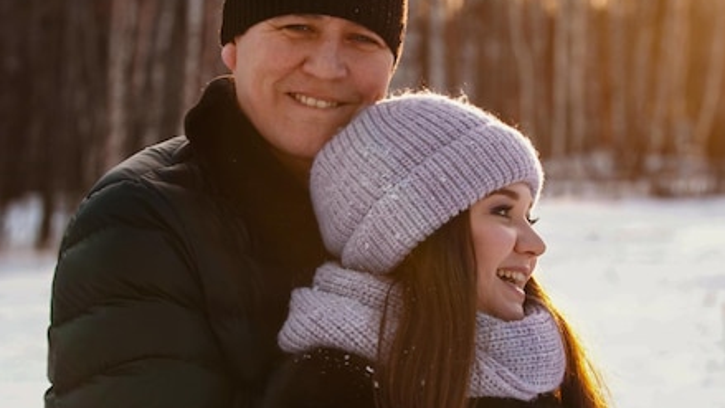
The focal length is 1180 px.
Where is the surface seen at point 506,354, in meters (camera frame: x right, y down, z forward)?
(0.25, 0.26, 2.04)

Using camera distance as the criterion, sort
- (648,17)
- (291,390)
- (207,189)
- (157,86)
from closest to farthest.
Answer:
(291,390) → (207,189) → (157,86) → (648,17)

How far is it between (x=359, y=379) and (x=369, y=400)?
1.5 inches

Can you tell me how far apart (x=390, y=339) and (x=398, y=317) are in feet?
0.16

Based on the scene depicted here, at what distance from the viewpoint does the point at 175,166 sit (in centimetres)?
223

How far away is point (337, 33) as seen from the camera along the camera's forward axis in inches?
94.3

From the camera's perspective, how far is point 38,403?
5.65 meters

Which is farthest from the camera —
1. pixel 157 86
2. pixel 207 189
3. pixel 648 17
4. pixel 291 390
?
pixel 648 17

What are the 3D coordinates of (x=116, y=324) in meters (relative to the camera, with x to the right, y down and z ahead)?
(-0.41, 0.20, 1.99)

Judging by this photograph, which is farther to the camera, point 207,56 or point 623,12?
point 623,12

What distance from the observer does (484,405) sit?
6.60 feet

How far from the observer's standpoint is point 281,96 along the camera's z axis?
7.78 ft

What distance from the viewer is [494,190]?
2101 mm

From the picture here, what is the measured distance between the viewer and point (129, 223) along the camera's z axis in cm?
206

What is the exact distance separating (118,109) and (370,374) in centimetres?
978

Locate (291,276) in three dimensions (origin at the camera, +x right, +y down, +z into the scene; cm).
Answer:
(-13, 14, 222)

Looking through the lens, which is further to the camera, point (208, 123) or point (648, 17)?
point (648, 17)

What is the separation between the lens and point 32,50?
51.0 ft

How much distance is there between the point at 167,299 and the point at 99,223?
7.3 inches

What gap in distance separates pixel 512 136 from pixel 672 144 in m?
21.1

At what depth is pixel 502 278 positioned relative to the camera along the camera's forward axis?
214 cm

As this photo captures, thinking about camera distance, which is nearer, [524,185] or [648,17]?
[524,185]

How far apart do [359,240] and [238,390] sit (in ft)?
1.10
